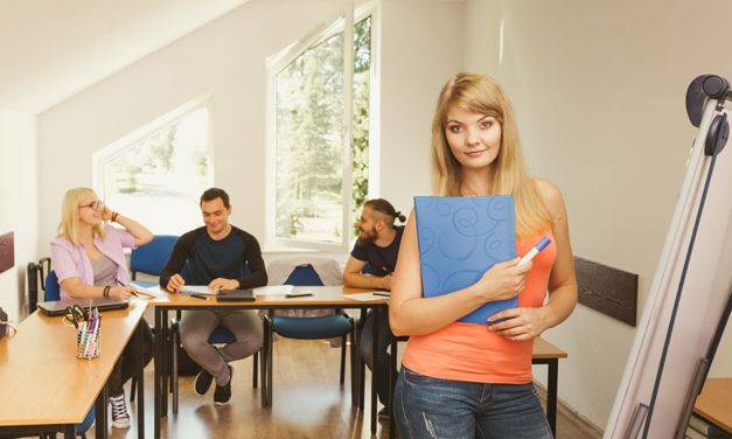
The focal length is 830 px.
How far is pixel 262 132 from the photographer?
669 cm

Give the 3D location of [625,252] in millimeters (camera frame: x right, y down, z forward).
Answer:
(1262, 162, 4047)

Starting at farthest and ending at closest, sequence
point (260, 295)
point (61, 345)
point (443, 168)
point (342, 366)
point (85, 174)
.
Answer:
point (85, 174)
point (342, 366)
point (260, 295)
point (61, 345)
point (443, 168)

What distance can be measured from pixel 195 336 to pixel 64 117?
8.70 feet

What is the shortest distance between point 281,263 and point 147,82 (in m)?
2.15

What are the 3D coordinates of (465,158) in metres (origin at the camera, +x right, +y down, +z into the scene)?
(0.18, -0.11, 1.54)

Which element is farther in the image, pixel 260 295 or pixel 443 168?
pixel 260 295

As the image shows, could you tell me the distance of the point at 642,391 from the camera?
1019 millimetres

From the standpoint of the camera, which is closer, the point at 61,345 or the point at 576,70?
the point at 61,345

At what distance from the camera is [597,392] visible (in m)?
4.36

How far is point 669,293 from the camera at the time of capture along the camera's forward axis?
3.20 ft

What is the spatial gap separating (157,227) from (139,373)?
9.74 ft

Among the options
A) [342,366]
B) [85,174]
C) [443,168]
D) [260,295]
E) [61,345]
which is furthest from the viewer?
[85,174]

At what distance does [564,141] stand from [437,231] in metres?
3.54

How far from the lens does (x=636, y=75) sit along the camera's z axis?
399cm

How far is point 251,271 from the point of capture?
196 inches

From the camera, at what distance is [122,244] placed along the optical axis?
15.9 ft

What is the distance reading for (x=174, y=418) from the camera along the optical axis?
4641 mm

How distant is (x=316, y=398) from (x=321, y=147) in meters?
2.36

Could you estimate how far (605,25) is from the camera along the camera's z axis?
4.34 metres

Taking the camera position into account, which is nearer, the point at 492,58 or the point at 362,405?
the point at 362,405

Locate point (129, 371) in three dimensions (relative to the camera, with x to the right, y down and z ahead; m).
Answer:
(-1.19, 0.76, 4.16)

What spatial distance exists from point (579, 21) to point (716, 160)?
3.93 meters
